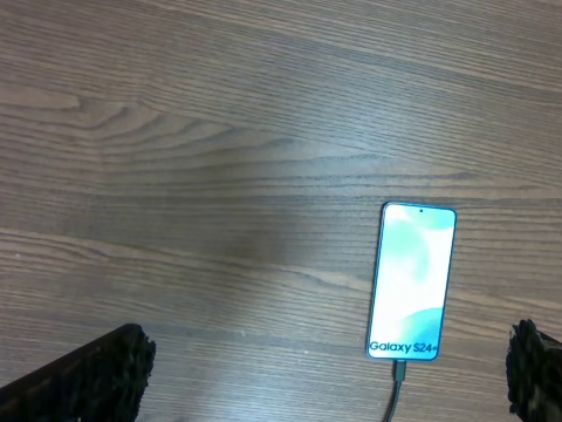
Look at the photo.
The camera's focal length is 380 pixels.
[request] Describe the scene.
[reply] A phone-shaped device with a bright, pale screen lies on a brown wood-grain surface, with a dark cable running from its lower end. Two black gripper fingers show at the lower left and right edges. The rest of the surface is empty.
[request] The phone at (x=413, y=281) — how long is it?
[reply] 158 mm
[request] How wide is the phone at (x=413, y=281), for grasping purposes?
[reply] 73 mm
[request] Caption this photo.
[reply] Galaxy S24+ phone on a wood-grain surface
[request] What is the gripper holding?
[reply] Nothing
